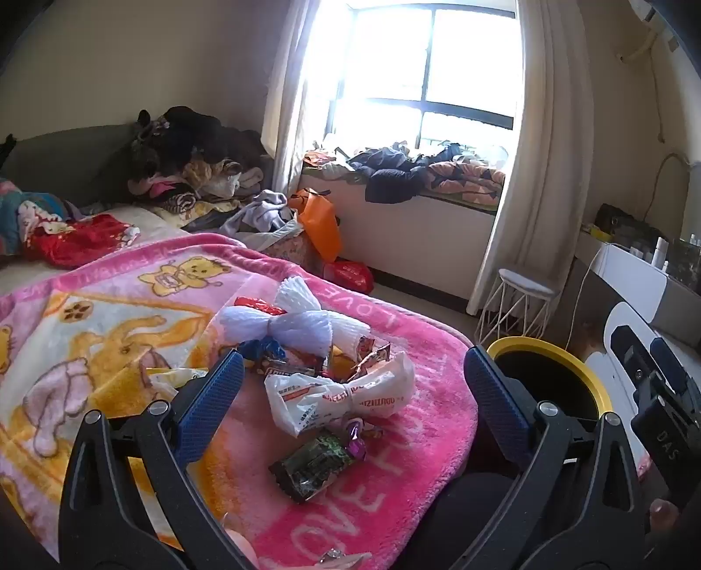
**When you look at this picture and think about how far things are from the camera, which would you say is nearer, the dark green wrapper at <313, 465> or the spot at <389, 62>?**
The dark green wrapper at <313, 465>

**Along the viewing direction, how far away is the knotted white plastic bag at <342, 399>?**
Around 24.5 cm

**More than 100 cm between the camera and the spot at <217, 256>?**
No

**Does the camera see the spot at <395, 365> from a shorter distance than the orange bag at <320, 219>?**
Yes

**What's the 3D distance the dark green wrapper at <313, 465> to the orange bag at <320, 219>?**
Around 148.6 cm

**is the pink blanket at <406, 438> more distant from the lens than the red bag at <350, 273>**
No

